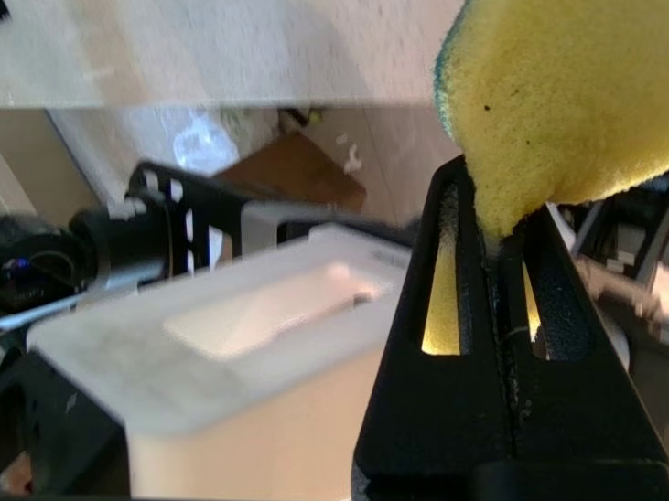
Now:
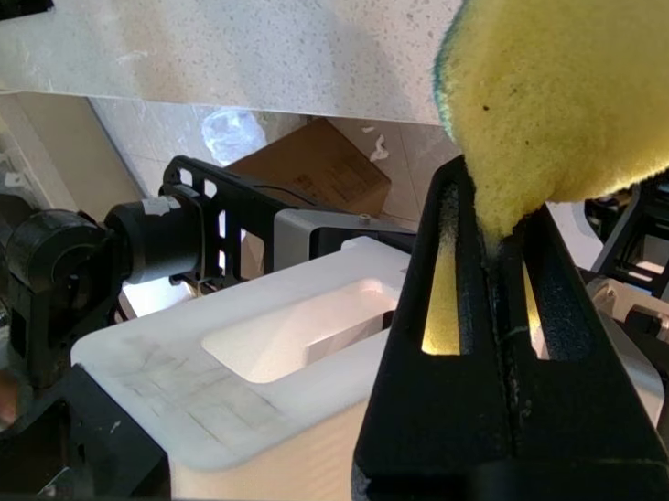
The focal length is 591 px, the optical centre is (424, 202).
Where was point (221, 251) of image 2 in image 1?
[189, 252]
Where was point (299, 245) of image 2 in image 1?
[267, 238]
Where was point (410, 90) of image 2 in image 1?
[365, 70]
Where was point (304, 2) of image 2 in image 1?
out of view
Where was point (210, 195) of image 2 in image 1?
[176, 198]
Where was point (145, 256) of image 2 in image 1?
[111, 260]
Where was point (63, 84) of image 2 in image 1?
[24, 96]
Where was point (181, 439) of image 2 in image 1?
[138, 409]
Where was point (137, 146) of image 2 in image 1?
[108, 169]
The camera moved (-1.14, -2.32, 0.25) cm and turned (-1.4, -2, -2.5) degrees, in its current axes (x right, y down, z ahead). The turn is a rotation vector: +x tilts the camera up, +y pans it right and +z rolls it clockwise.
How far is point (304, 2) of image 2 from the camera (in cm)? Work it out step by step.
In image 1: out of view, so can't triangulate
Depth by eye ≈ 37.2 cm
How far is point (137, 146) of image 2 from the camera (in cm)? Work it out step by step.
In image 1: (108, 169)
Lens distortion: small
Without the rotation = (108, 169) rotated by (1.4, 2, 2.5) degrees = (135, 142)
Shift in y = 142 - 146 = -4 px, too small to triangulate
Depth by eye ≈ 309.2 cm
